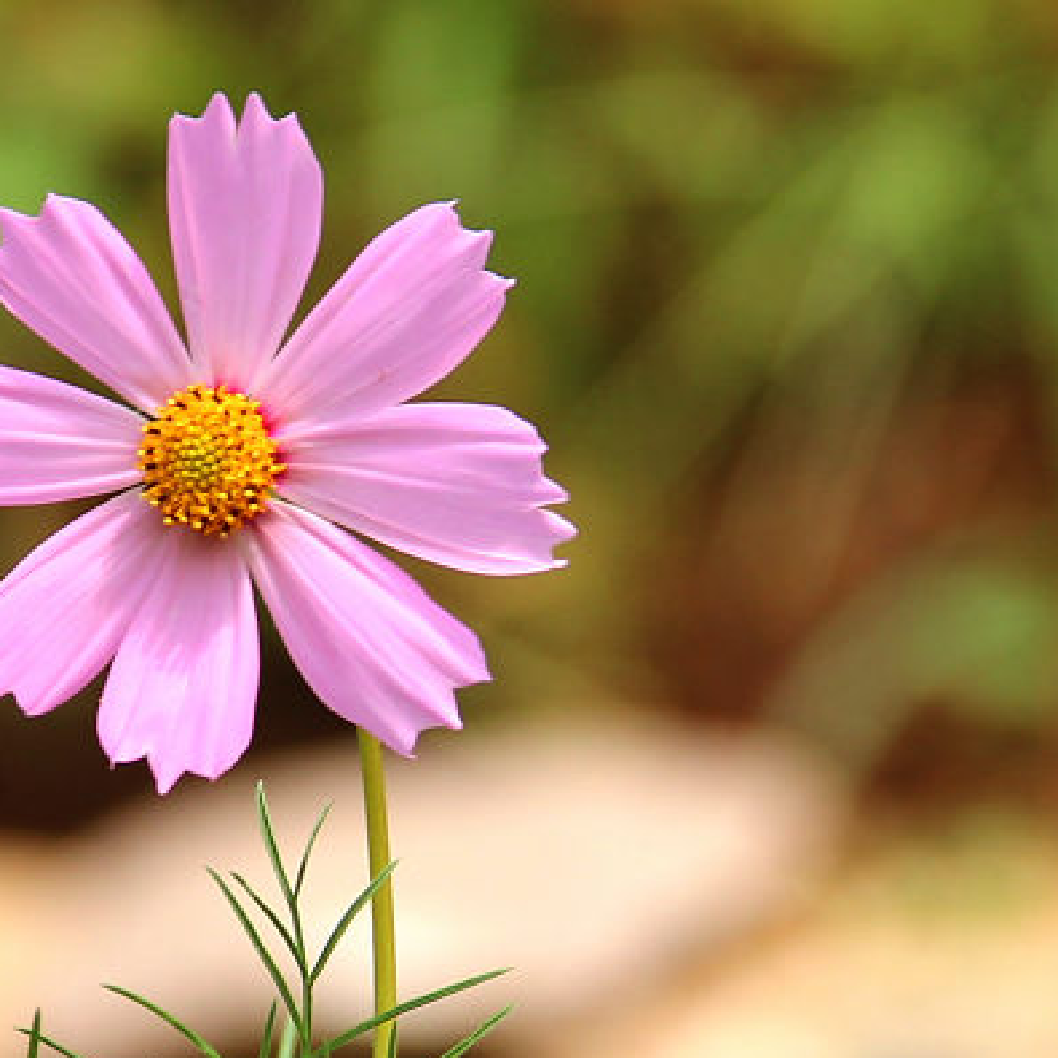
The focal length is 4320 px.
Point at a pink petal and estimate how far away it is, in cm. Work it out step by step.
Location: (239, 231)
Edges: (237, 389), (250, 97)
Size in pixels = √((250 − 237)² + (389 − 97)²) = 292 px
Actual size ≈ 2.6 cm
Depth = focal length × actual size / size in pixels = 4320 × 2.6 / 292 = 38.5 cm
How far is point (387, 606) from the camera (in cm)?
38.7
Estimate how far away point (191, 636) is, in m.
0.393
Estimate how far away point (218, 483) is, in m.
0.394
